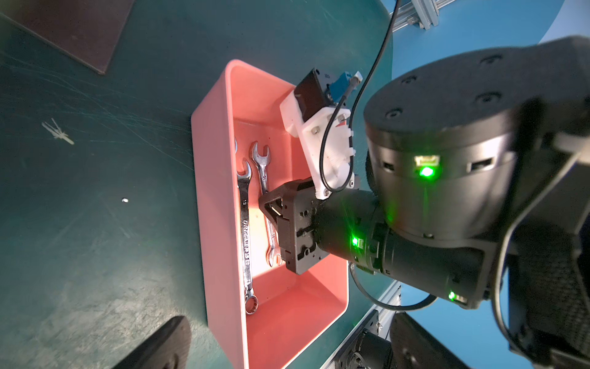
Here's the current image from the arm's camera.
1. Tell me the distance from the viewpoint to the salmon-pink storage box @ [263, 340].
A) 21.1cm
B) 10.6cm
A
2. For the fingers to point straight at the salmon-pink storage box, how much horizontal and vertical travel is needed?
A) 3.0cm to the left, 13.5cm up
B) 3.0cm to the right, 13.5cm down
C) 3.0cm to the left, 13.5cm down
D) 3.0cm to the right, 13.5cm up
C
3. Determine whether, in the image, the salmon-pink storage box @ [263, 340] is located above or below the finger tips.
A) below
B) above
A
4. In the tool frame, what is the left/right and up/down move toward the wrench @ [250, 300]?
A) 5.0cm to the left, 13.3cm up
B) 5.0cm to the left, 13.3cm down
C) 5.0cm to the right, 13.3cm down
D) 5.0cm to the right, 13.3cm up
B
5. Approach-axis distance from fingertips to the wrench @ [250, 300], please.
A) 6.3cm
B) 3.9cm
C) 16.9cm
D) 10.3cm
D
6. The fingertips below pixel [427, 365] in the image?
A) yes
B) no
B
